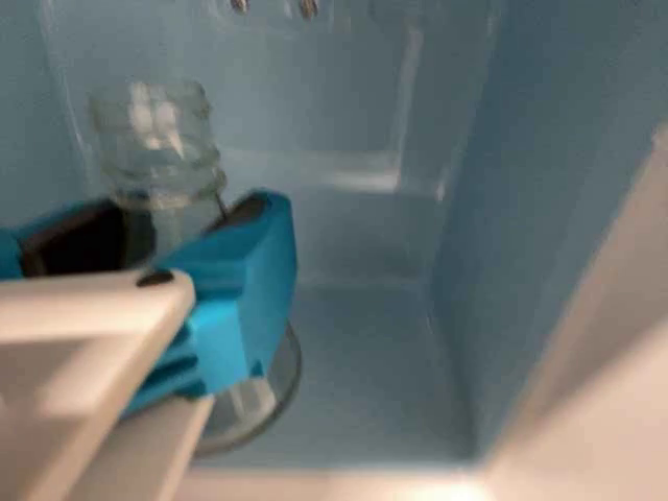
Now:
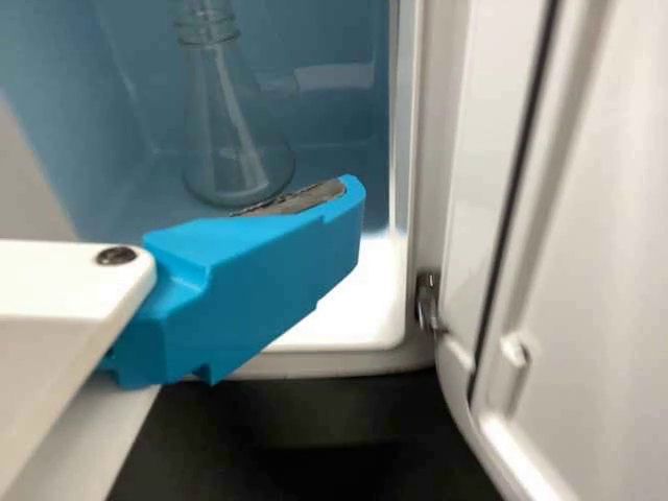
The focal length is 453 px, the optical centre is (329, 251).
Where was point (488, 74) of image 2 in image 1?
out of view
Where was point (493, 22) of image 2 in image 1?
out of view
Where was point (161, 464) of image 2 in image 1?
out of view
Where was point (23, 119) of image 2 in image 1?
out of view
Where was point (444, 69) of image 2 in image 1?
out of view
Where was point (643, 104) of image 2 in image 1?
out of view
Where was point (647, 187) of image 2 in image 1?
out of view
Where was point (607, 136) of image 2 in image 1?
out of view
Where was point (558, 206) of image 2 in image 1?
out of view
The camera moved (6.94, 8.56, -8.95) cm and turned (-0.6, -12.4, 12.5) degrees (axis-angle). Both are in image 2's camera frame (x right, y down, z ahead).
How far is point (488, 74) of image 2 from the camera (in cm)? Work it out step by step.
In image 1: out of view, so can't triangulate
Estimated depth ≈ 14.4 cm
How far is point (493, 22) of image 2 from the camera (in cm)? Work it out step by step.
In image 1: out of view, so can't triangulate
Estimated depth ≈ 13.5 cm
